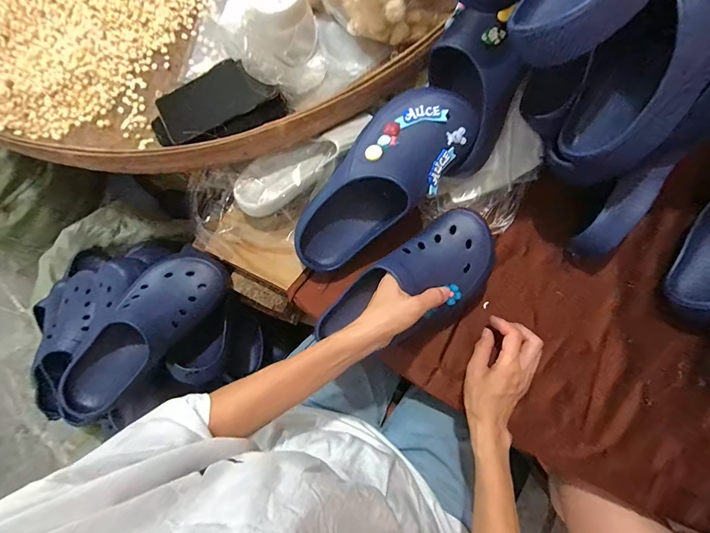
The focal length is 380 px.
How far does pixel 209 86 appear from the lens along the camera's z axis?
0.569m

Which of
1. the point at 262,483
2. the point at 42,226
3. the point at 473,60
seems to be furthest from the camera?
the point at 42,226

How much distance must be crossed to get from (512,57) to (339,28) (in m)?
0.302

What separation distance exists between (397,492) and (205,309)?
36.6cm

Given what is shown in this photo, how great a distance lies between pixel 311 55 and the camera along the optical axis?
539 mm

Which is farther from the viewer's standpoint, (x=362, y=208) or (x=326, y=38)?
(x=326, y=38)

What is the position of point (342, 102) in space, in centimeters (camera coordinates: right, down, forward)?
(-1.7, -21.6, 50.2)

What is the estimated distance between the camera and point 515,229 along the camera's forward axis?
551 mm

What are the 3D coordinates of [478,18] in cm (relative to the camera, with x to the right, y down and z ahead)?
(14.6, -29.2, 44.9)

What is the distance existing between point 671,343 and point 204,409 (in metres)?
0.592

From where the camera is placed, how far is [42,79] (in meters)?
0.622

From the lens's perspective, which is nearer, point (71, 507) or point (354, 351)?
point (71, 507)

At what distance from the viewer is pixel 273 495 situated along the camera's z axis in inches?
11.52

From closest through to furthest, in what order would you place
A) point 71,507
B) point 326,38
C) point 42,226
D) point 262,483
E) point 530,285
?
point 71,507 → point 262,483 → point 530,285 → point 326,38 → point 42,226

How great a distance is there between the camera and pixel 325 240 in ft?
1.737

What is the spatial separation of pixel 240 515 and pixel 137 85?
648 mm

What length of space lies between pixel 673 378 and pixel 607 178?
274 millimetres

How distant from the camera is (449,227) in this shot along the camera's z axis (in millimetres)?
468

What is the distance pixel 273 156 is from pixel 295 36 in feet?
0.513

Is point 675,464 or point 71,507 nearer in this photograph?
point 71,507

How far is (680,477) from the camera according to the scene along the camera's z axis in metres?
0.463

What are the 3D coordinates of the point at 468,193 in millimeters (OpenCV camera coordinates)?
(168, -108, 566)

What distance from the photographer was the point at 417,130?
1.536ft
